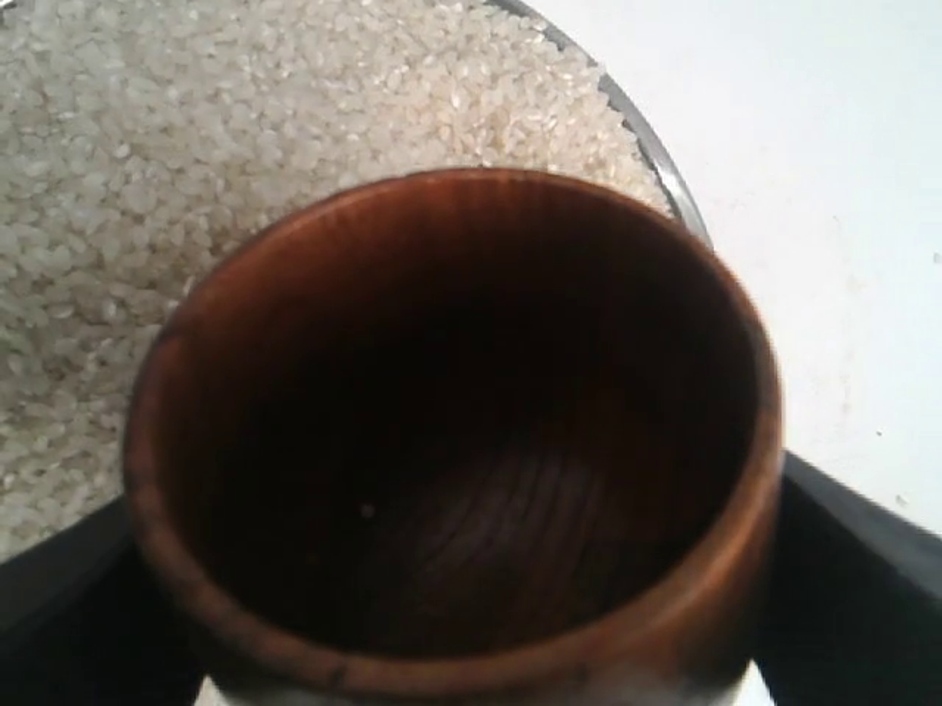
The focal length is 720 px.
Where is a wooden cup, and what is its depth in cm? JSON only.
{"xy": [458, 443], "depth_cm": 13.2}
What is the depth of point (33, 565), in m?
0.076
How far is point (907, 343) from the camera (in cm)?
27.2
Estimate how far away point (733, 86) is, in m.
0.269
